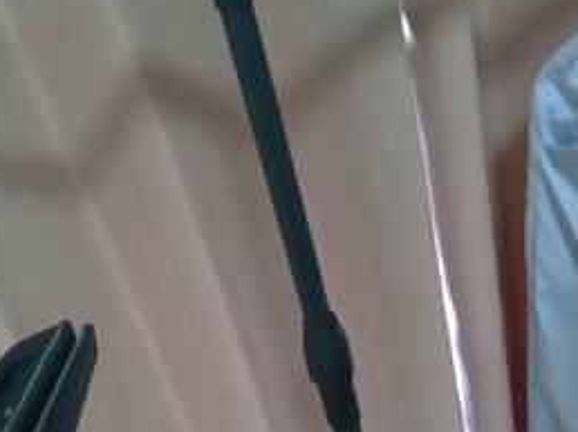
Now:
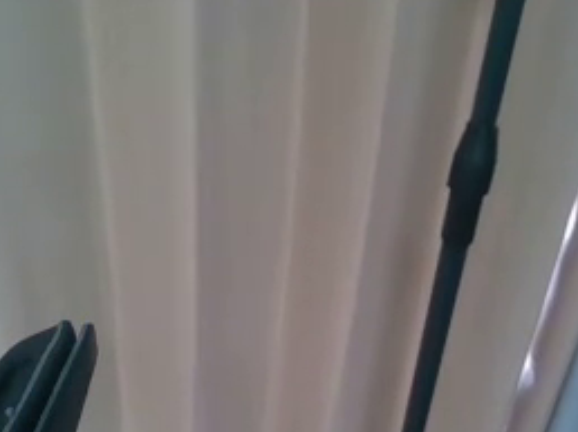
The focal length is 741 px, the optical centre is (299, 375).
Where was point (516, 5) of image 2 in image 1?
[297, 207]
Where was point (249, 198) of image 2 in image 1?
[133, 423]
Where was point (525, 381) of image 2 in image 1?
out of view
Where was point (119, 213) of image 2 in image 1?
out of view
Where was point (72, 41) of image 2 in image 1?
out of view
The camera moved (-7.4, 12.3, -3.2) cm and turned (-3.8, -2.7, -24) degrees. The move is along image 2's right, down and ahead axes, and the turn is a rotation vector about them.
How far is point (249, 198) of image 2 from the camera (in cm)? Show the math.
In image 1: (133, 423)
Lens distortion: small
Without the rotation = (133, 423) rotated by (3.8, 2.7, 24) degrees = (173, 311)
Disparity in y = 311 - 198 = 113 px
Pixels from centre = 311 - 375 = -64 px
Depth = (focal length * move down - pixels from centre * move ahead) / disparity = (741 * 12.3 - (-64) * (-3.2)) / 113 = (9114.3 - 204.8) / 113 = 8909.5 / 113 = 78.8 cm
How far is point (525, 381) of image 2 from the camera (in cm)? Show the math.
In image 1: out of view, so can't triangulate
Depth by eye: about 89.0 cm
